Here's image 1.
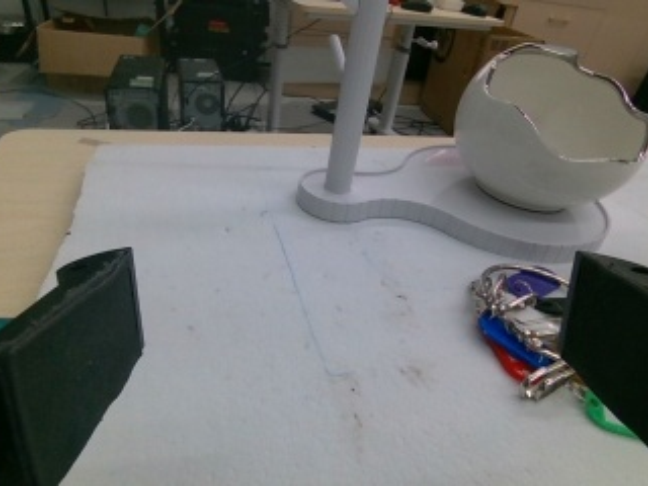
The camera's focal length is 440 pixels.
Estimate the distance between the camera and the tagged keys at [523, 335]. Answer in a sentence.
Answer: In this image, the depth of the tagged keys at [523, 335] is roughly 9.1 in.
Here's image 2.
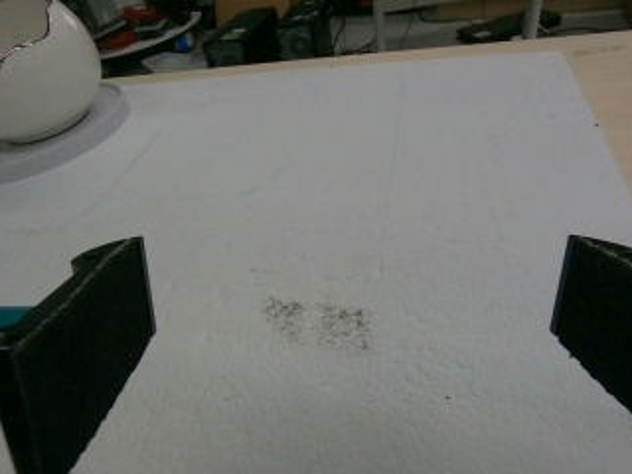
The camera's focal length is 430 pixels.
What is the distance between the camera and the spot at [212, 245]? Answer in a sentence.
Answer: From where the picture was taken, the spot at [212, 245] is about 9.6 in away.
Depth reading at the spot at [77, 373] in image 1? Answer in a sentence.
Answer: In camera coordinates, the spot at [77, 373] in image 1 has a depth of 2.6 in.
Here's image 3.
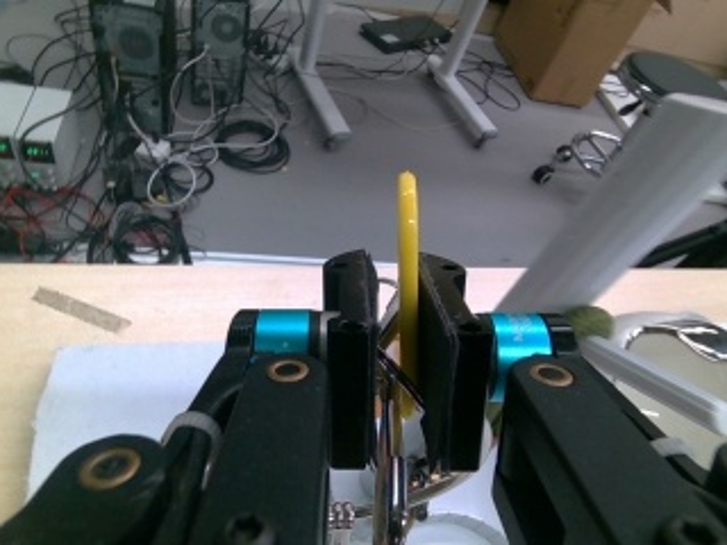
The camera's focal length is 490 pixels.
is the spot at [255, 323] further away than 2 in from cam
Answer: yes
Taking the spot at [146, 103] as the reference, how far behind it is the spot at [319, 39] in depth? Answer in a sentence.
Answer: The range offset of the spot at [319, 39] beyond the spot at [146, 103] is 12.3 in.
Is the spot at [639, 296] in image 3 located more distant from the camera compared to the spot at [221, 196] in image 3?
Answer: no
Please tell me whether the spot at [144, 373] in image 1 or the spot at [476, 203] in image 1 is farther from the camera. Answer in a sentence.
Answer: When the spot at [144, 373] in image 1 and the spot at [476, 203] in image 1 are compared by camera distance, the farther is the spot at [476, 203] in image 1.
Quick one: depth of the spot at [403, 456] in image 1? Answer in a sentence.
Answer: Along the camera's viewing axis, the spot at [403, 456] in image 1 is 7.1 in out.
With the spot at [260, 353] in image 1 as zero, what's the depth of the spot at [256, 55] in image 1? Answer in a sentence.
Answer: Relative to the spot at [260, 353] in image 1, the spot at [256, 55] in image 1 is further back by 91.6 in.
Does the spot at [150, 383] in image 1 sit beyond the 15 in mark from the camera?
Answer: no
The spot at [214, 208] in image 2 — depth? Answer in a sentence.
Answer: From where the picture was taken, the spot at [214, 208] in image 2 is about 10.7 in away.
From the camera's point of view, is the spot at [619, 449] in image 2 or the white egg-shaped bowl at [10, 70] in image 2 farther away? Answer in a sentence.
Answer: In terms of distance to the camera, between the white egg-shaped bowl at [10, 70] in image 2 and the spot at [619, 449] in image 2 the larger belongs to the white egg-shaped bowl at [10, 70] in image 2.
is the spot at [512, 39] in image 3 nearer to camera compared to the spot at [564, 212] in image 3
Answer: no
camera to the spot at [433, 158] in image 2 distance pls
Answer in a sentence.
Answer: The z-distance from the camera to the spot at [433, 158] in image 2 is 10.8 in.
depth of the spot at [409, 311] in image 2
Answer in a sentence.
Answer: The range from the camera to the spot at [409, 311] in image 2 is 7.6 in.
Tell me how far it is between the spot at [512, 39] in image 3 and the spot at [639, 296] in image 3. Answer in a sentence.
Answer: The distance separating the spot at [512, 39] in image 3 and the spot at [639, 296] in image 3 is roughly 85.4 in.
